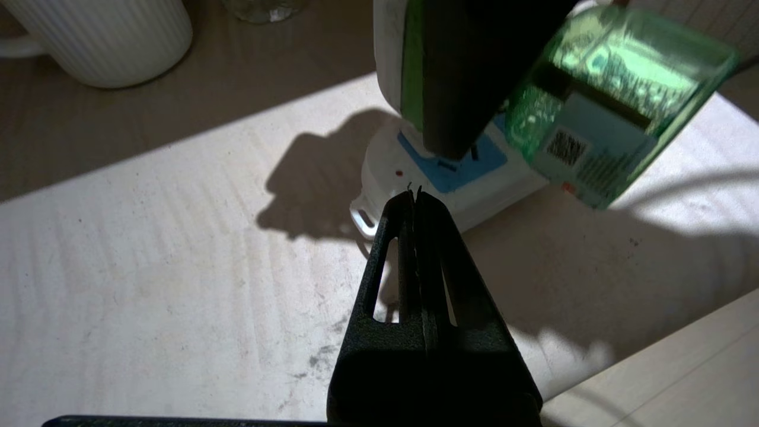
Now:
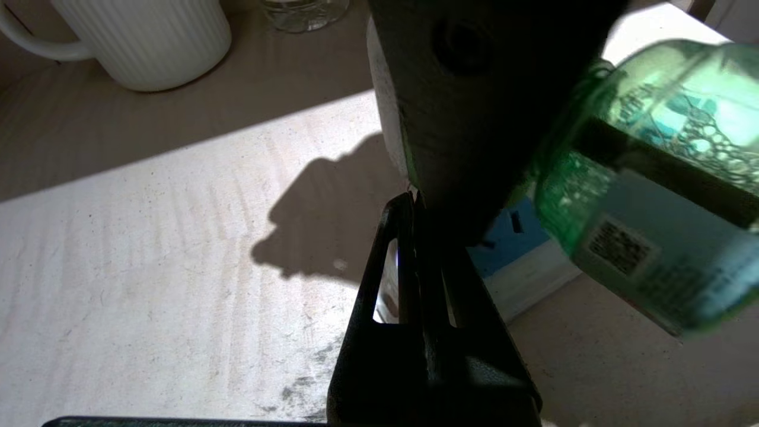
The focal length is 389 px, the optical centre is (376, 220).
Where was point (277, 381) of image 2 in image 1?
[303, 352]
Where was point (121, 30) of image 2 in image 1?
[86, 28]
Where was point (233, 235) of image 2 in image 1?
[236, 229]
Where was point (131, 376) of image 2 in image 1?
[164, 366]
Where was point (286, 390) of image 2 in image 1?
[312, 359]
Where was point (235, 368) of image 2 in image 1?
[262, 346]
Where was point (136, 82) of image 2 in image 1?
[101, 80]
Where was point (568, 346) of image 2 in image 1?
[536, 296]
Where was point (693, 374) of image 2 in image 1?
[624, 307]
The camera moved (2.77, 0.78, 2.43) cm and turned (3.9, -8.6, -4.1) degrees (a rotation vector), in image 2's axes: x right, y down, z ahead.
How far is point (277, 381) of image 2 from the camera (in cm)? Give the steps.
In image 1: (303, 352)
Lens distortion: small
Without the rotation = (303, 352) rotated by (-3.9, 8.6, 4.1) degrees = (351, 376)
Parallax in x = 351 - 277 = 74 px
Pixels from centre = 351 - 376 = -25 px
Depth = (focal length * move right - pixels from centre * move ahead) / parallax = (389 * 2.77 - (-25) * 2.43) / 74 = (1077.53 - (-60.75)) / 74 = 1138.28 / 74 = 15.4 cm
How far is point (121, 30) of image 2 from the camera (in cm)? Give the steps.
In image 1: (86, 28)
Lens distortion: small
Without the rotation = (86, 28) rotated by (-3.9, 8.6, 4.1) degrees = (186, 59)
Parallax in x = 186 - 121 = 65 px
Pixels from centre = 186 - 376 = -190 px
Depth = (focal length * move right - pixels from centre * move ahead) / parallax = (389 * 2.77 - (-190) * 2.43) / 65 = (1077.53 - (-461.7)) / 65 = 1539.23 / 65 = 23.7 cm
